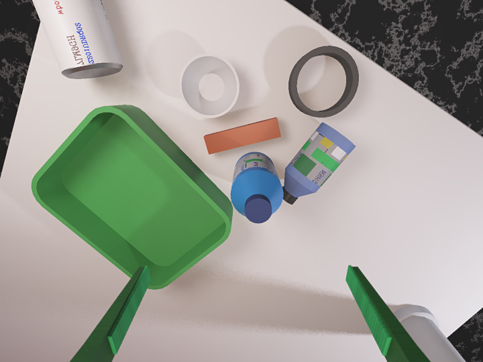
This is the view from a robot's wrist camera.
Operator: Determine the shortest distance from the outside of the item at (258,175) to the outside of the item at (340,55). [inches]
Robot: 3.3
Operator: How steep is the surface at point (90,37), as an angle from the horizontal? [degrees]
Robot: 42
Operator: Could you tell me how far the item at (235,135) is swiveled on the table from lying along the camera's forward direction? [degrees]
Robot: 72
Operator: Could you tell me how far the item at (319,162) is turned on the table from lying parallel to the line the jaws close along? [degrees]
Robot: 54
